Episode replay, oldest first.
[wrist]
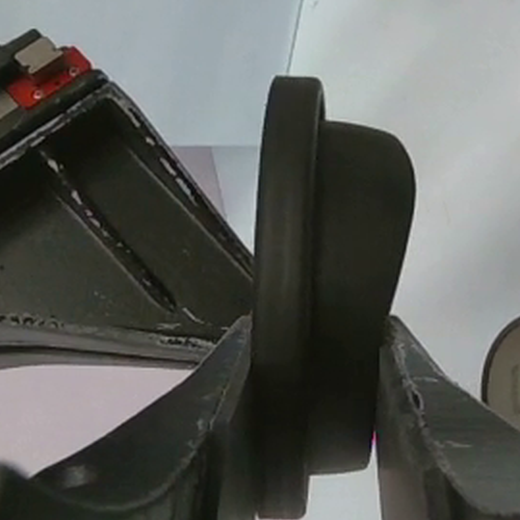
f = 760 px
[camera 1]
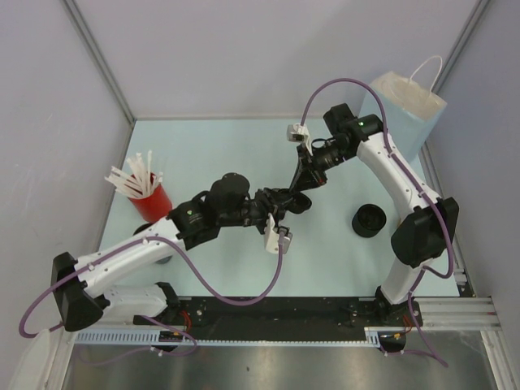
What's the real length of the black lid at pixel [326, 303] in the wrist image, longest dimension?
6.7 cm
